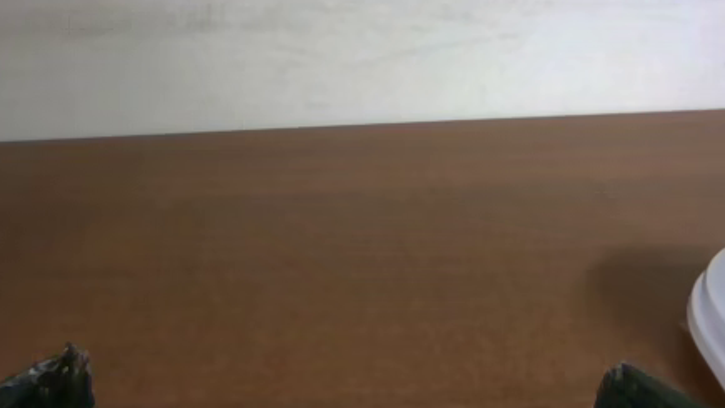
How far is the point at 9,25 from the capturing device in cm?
56.7

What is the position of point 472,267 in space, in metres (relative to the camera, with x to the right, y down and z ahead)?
(0.078, 0.045, 0.388)

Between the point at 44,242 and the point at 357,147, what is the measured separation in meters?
0.303

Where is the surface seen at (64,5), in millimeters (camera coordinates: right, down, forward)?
(-314, -209, 558)

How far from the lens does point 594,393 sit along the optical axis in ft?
0.949

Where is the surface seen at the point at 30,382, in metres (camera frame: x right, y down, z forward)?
(-0.049, 0.026, 0.078)

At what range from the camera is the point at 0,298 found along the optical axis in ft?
1.252

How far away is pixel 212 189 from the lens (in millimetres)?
506

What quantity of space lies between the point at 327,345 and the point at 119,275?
177mm

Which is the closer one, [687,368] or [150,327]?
[687,368]

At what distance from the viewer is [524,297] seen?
358mm

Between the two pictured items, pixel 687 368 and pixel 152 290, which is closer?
pixel 687 368

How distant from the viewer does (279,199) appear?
1.589 feet

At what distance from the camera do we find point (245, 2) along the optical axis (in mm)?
559

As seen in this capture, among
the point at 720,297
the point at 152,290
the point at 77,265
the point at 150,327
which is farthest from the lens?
the point at 77,265

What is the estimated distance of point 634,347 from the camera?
317 millimetres

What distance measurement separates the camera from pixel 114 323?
35.4 cm

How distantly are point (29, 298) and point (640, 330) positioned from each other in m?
0.409

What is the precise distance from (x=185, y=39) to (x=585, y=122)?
446 mm

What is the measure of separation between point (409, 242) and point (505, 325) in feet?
0.354

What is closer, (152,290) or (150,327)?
(150,327)

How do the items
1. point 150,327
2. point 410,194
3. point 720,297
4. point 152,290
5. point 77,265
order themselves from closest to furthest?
point 720,297 → point 150,327 → point 152,290 → point 77,265 → point 410,194

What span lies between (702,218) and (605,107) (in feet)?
0.756
